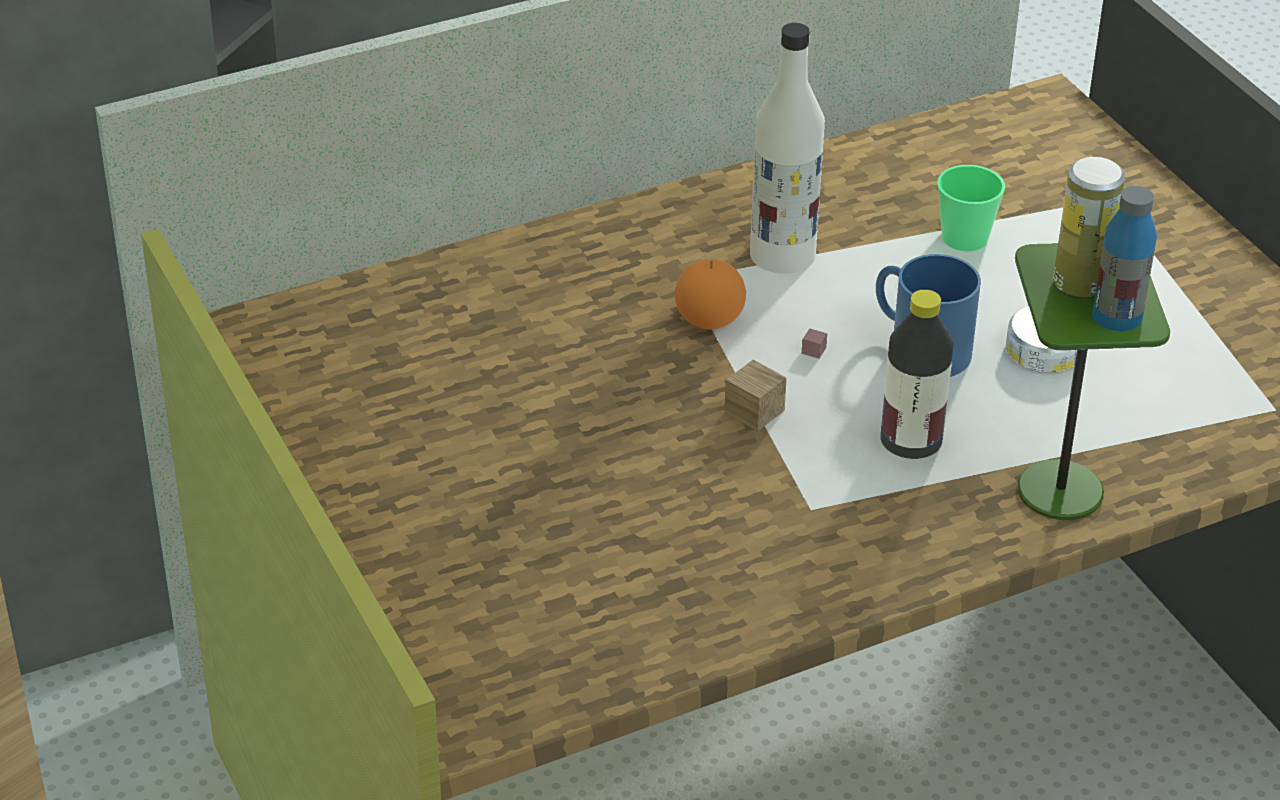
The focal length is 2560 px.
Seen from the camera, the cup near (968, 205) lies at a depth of 2.91 m.
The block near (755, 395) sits 2.69 m from the camera.
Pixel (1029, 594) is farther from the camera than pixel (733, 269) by 0.70 m.
